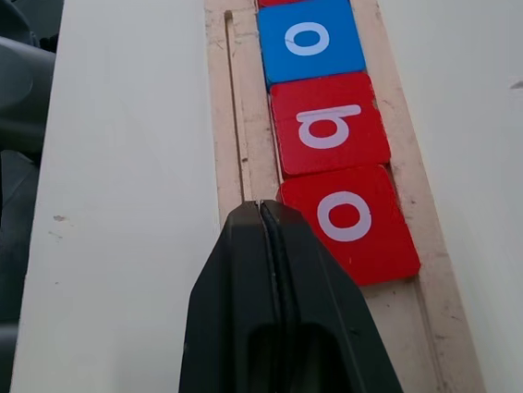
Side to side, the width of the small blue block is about 3.1cm.
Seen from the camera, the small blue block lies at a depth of 11.7cm.
